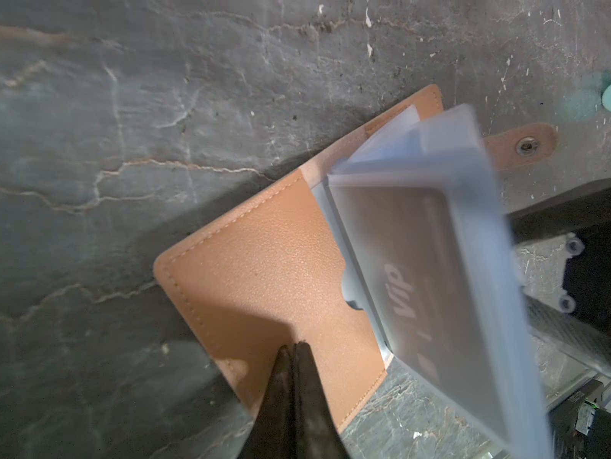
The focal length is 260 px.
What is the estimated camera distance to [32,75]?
2.41 inches

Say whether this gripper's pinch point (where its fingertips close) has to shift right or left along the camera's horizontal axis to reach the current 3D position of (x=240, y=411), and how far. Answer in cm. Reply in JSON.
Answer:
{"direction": "left", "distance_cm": 2.0}

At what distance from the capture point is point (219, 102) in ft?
0.28

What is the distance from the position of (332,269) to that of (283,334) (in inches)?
1.19

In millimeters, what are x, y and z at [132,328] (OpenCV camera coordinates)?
(-53, 28, 78)

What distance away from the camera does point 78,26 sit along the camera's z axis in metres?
0.07

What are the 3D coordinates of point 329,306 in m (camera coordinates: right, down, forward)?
(0.010, 0.029, 0.106)

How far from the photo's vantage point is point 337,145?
11.3 cm

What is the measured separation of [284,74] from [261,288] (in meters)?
0.08

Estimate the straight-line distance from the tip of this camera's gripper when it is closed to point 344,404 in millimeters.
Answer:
39

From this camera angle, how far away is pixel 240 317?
8.8 cm

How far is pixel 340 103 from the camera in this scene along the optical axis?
11.5 cm

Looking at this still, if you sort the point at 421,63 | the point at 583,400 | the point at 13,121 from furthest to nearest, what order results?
the point at 583,400
the point at 421,63
the point at 13,121

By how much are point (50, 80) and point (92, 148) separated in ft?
0.06

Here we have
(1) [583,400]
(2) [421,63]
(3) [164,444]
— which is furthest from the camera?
(1) [583,400]

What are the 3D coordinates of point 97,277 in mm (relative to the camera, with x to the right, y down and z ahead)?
(-60, 13, 72)

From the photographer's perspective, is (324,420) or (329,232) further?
(329,232)

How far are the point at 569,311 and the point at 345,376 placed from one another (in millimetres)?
88

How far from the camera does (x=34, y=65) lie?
6.1 centimetres

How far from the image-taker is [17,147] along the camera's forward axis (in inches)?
2.40

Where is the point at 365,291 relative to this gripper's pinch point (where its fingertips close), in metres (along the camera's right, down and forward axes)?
(0.031, -0.021, 0.020)

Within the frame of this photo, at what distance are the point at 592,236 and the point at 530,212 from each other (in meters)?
0.03

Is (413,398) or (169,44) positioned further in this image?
(413,398)

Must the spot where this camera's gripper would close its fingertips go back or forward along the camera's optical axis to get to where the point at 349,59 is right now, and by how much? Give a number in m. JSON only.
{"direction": "forward", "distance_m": 0.020}

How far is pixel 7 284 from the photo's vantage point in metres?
0.06

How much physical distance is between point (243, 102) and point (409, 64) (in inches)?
3.99
